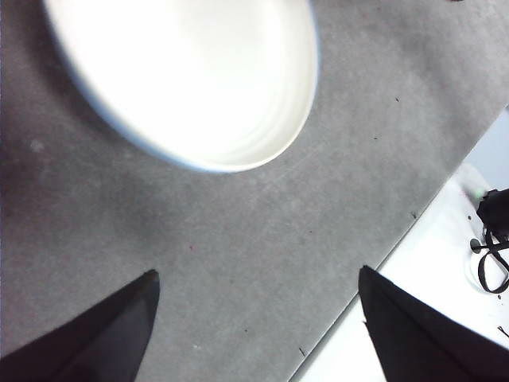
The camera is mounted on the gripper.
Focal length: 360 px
From the end effector fingertips to the white plate located at (192, 79) it is 22.9 cm.
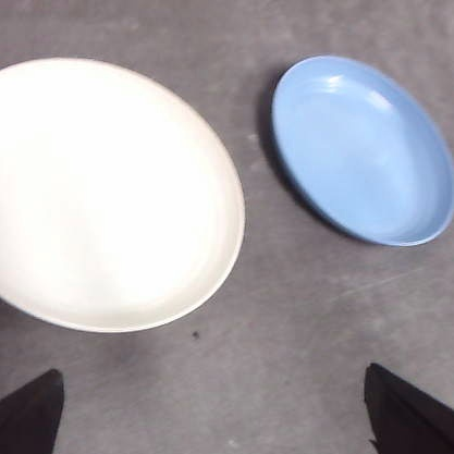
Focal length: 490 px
From the end effector fingertips to the white plate located at (86, 195) it is 24.8 cm.
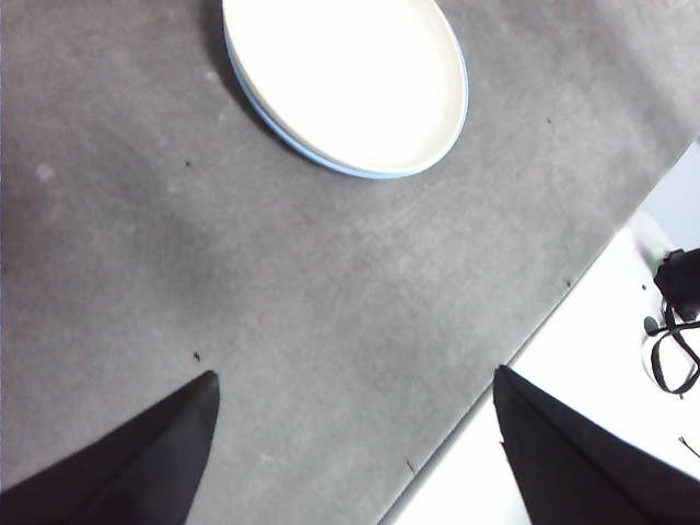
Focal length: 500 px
From the end effector fingertips to the white plate located at (345, 78) it is 32.0 cm.
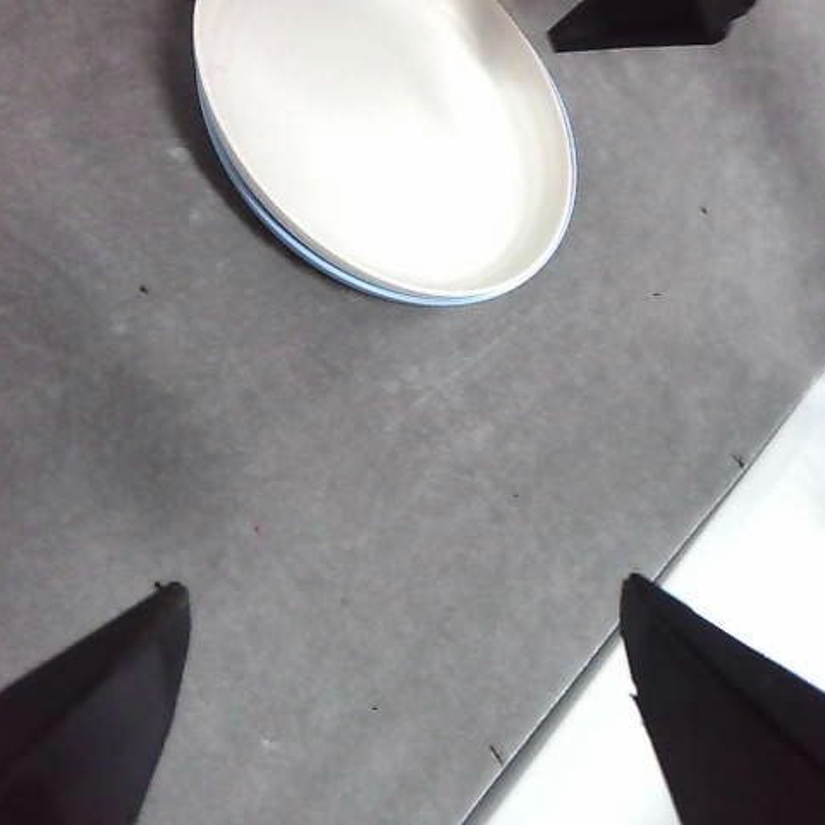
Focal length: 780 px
From the end effector fingertips to the white plate located at (387, 129) it is 32.7 cm.
